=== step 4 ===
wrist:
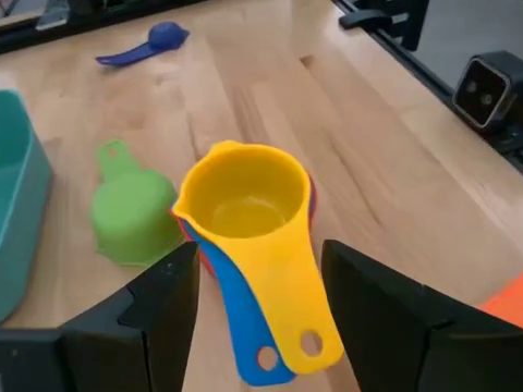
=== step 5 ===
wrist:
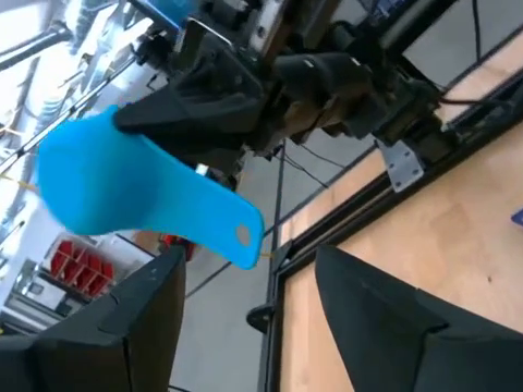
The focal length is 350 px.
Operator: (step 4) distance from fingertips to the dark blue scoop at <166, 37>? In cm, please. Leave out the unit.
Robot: 44.1
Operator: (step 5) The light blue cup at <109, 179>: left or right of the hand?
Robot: left
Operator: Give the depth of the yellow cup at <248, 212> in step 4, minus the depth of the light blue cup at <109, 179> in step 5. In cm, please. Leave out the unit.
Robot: 6.2
